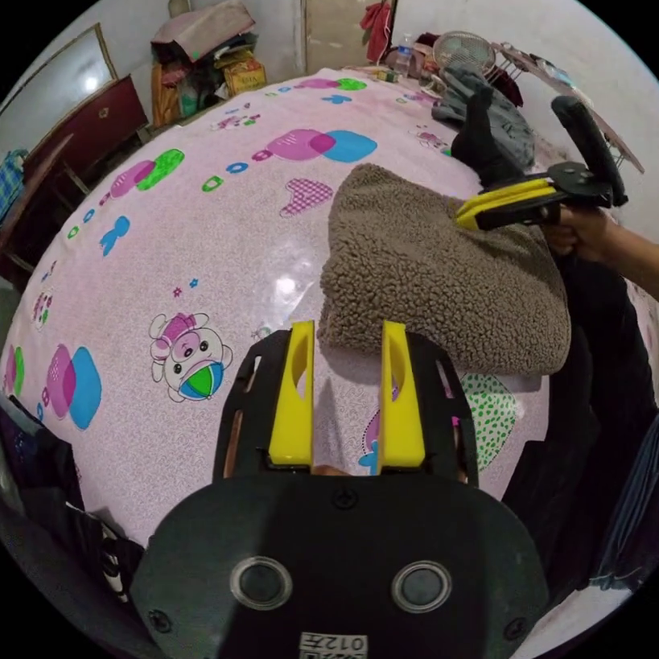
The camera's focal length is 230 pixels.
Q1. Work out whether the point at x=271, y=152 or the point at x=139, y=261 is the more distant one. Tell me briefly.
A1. The point at x=271, y=152.

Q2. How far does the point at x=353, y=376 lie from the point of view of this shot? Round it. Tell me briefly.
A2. Looks like 10in.

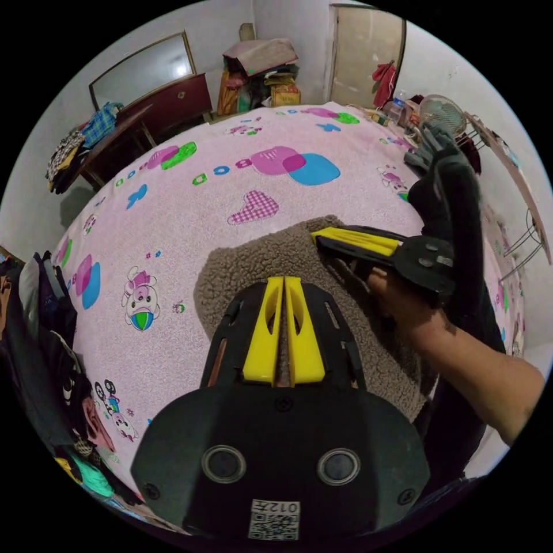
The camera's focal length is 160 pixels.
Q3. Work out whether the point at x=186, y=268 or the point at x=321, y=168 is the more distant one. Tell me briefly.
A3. The point at x=321, y=168.

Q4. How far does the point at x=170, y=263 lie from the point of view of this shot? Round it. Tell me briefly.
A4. Looks like 10in.

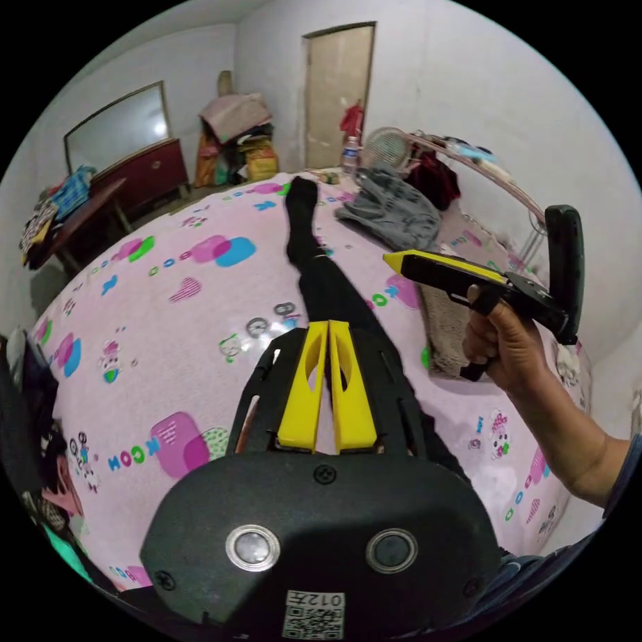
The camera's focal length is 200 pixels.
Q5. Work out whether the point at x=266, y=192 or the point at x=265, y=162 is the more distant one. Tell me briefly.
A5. The point at x=265, y=162.

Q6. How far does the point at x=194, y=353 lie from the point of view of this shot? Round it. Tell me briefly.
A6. Looks like 14in.

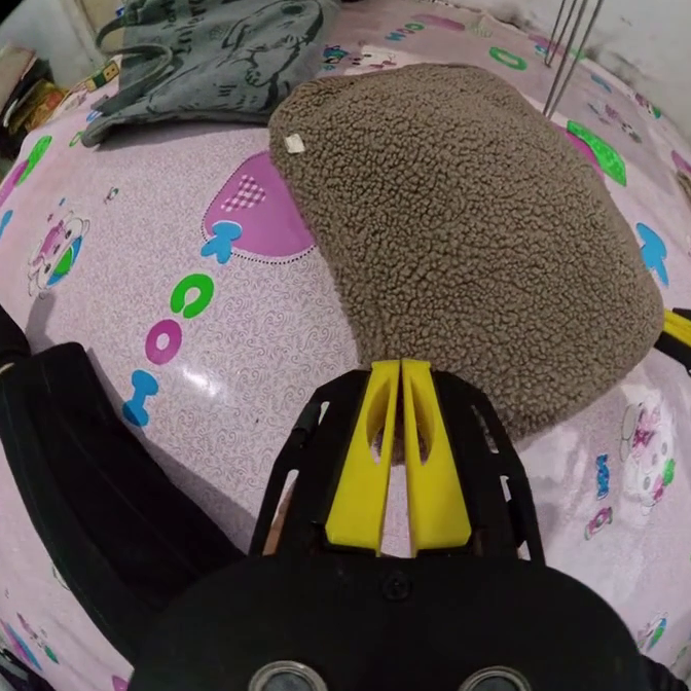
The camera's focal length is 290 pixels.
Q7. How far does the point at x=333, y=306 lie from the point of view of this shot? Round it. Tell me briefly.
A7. Looks like 7in.

